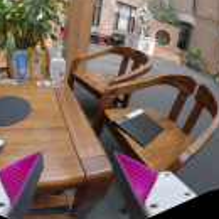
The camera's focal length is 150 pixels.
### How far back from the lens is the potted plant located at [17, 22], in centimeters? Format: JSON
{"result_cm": 84.3}

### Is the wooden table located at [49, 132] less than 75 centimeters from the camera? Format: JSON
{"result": true}

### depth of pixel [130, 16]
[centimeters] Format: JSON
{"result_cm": 709.4}

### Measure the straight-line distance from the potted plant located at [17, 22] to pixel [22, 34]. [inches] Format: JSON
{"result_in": 4.5}

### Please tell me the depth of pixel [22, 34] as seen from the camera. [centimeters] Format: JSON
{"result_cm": 91.3}

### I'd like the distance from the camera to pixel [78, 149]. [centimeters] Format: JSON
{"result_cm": 41.2}

